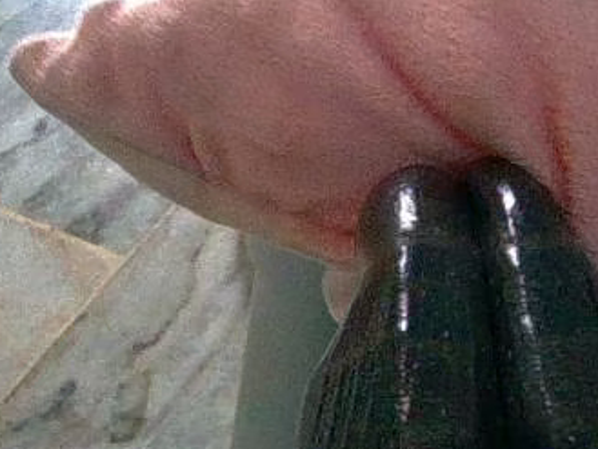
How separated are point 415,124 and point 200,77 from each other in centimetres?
3.3

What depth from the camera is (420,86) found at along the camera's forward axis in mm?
94

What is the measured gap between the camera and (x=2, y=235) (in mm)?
632

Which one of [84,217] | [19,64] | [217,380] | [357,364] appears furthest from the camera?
[84,217]

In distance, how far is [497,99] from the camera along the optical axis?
88mm

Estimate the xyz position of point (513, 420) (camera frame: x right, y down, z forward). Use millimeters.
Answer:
(18, 16, 60)

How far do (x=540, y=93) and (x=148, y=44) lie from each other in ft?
0.192

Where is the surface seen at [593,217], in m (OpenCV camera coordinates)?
(0.035, -0.001, 0.083)

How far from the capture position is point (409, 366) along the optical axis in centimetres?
6.2

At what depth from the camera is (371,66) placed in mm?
97

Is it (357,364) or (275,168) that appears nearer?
(357,364)

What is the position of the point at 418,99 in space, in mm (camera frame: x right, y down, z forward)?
(16, -16, 95)

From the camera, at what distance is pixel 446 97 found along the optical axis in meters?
0.091

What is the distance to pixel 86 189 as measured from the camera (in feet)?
2.180

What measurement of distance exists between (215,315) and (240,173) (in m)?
0.476

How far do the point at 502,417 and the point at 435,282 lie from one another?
0.62 inches

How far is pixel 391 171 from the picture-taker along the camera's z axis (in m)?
0.099

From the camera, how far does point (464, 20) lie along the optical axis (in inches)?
3.61

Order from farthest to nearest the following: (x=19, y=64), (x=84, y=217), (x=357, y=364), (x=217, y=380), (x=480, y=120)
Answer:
(x=84, y=217) > (x=217, y=380) > (x=19, y=64) > (x=480, y=120) > (x=357, y=364)

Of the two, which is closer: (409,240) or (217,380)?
(409,240)
